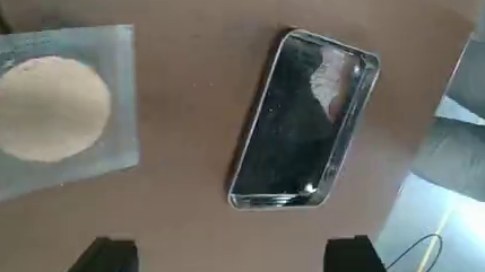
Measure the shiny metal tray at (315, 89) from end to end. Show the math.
Physical span ≈ 26.5 cm
Edge pixels: (272, 208), (334, 40)
Span in pixels = sqrt((334 - 272)^2 + (208 - 40)^2) = 179 px
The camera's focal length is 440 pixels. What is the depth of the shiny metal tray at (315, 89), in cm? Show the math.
Distance from the camera = focal length * physical span / span in pixels = 440 * 26.5 / 179 = 65.1 cm
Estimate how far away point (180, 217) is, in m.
0.581
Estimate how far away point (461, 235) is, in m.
2.909
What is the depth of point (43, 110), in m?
0.309
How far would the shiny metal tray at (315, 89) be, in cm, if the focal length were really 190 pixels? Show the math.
Distance from the camera = focal length * physical span / span in pixels = 190 * 26.5 / 179 = 28.1 cm
